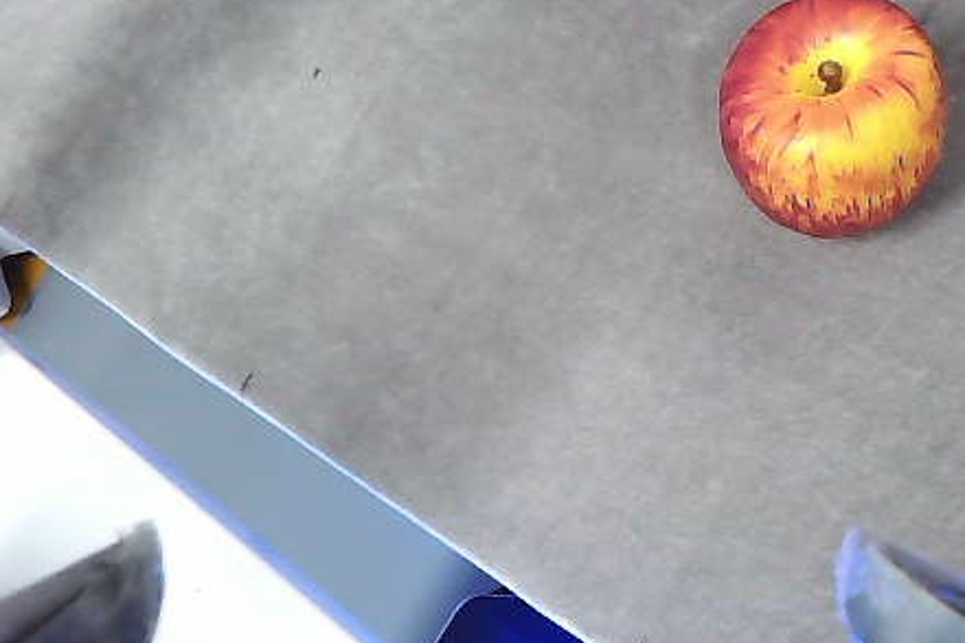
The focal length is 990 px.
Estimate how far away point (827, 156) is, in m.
0.298
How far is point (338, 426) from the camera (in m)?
0.423
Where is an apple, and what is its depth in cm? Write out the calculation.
Position in the image: (836, 115)
Edges: (720, 114), (946, 114)
Apparent size = 946 - 720 = 226 px
Real size ≈ 6.7 cm
Distance = focal length * real size / apparent size = 990 * 6.7 / 226 = 29.3 cm
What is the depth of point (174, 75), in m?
0.536
